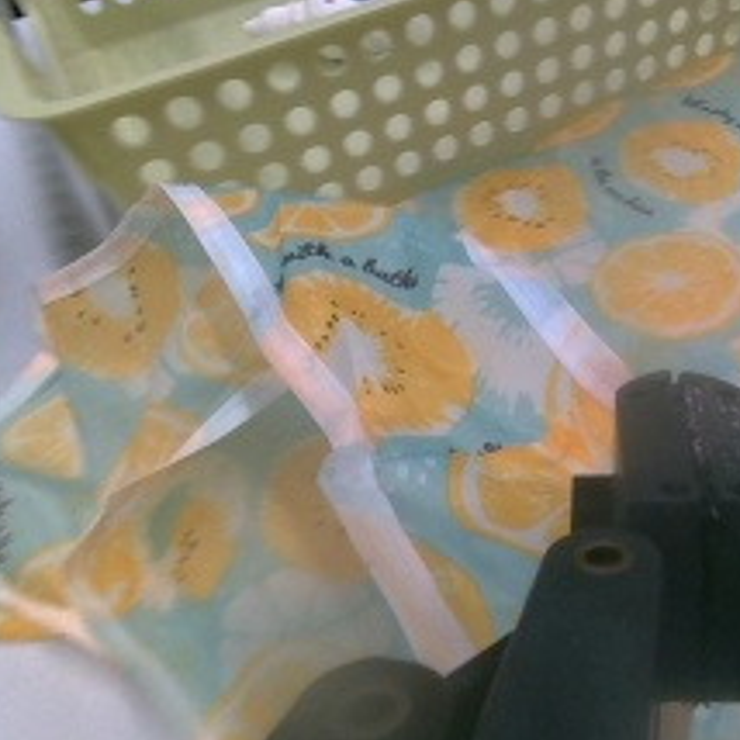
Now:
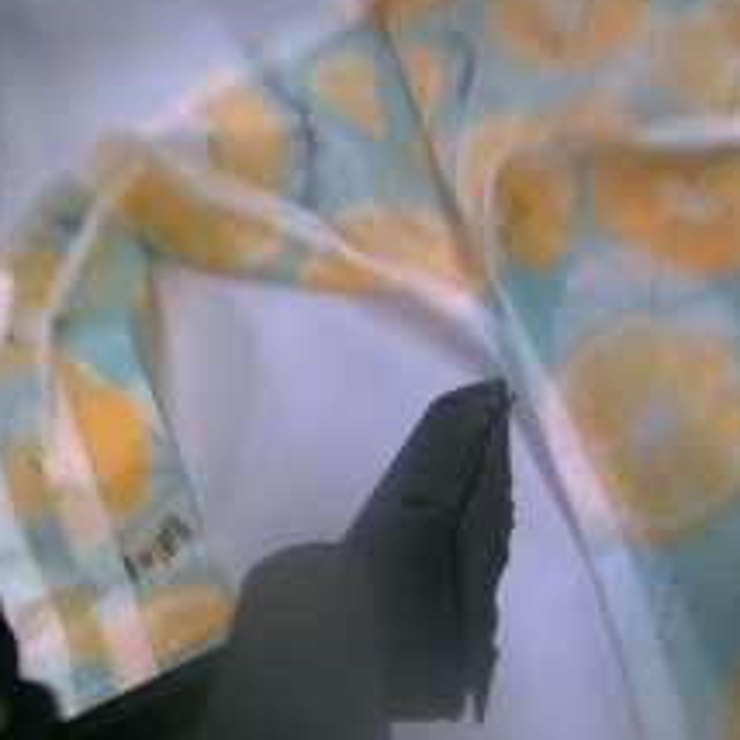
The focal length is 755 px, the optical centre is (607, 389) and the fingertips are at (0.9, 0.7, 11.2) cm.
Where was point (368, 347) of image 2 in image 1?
[53, 698]
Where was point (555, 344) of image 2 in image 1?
[222, 675]
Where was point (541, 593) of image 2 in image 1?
out of view
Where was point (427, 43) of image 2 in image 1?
[136, 364]
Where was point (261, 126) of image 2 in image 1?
out of view
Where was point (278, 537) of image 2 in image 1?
out of view
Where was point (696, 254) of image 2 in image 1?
[354, 568]
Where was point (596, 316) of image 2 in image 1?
[255, 646]
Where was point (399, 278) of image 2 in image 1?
[77, 626]
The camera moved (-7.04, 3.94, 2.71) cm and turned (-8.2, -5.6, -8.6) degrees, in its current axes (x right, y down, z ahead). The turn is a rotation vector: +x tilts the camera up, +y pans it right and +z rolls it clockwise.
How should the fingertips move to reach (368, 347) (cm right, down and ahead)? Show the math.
Match in image 1: (53, 698)
Lens distortion: small
Corrected for the turn = (53, 698) rotated by (8.2, 5.6, 8.6) degrees = (149, 492)
Shift in x = 149 − 368 = -219 px
Pixels from centre = 149 − 607 = -458 px
Depth = (focal length × move right − pixels from centre × move ahead) / shift = (755 × (-7.04) − (-458) × 2.71) / (-219) = (-5315.2 − (-1241.18)) / (-219) = -4074.02 / (-219) = 18.6 cm
Right of the camera = (x − centre x) × depth / focal length = (368 − 607) × 18.6 / 755 = -5.9 cm
Down from the camera = (y − centre y) × depth / focal length = (347 − 389) × 18.6 / 755 = -1.0 cm
Offset = (right, down, depth) − fingertips = (-5.9, -1.0, 18.6) − (0.9, 0.7, 11.2) = (-6.8, -1.7, 7.4) cm
Between the fingers? no
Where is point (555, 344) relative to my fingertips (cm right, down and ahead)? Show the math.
Match in image 1: (222, 675)
Lens distortion: small
Corrected for the turn = (222, 675) rotated by (8.2, 5.6, 8.6) degrees = (295, 498)
Shift in x = 295 − 555 = -260 px
Pixels from centre = 295 − 607 = -312 px
Depth = (focal length × move right − pixels from centre × move ahead) / shift = (755 × (-7.04) − (-312) × 2.71) / (-260) = (-5315.2 − (-845.52)) / (-260) = -4469.68 / (-260) = 17.2 cm
Right of the camera = (x − centre x) × depth / focal length = (555 − 607) × 17.2 / 755 = -1.2 cm
Down from the camera = (y − centre y) × depth / focal length = (344 − 389) × 17.2 / 755 = -1.0 cm
Offset = (right, down, depth) − fingertips = (-1.2, -1.0, 17.2) − (0.9, 0.7, 11.2) = (-2.1, -1.7, 6.0) cm
Between the fingers? no
